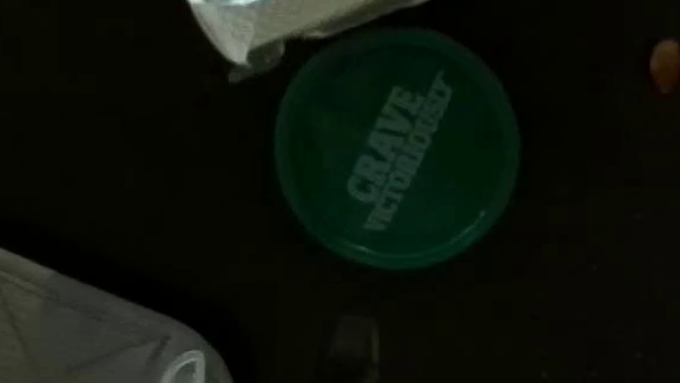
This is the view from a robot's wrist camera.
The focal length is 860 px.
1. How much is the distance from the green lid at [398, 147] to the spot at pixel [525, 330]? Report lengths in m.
Just about 0.086 m.
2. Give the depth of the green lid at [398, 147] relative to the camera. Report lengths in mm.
The camera is 312 mm from the green lid at [398, 147].
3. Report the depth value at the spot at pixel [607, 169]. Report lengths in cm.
Looks like 30.9 cm.
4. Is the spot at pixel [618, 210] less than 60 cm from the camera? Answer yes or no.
Yes.
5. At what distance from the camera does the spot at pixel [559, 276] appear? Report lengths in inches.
About 12.5 in.
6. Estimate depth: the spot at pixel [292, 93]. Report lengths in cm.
Somewhere near 31.0 cm.
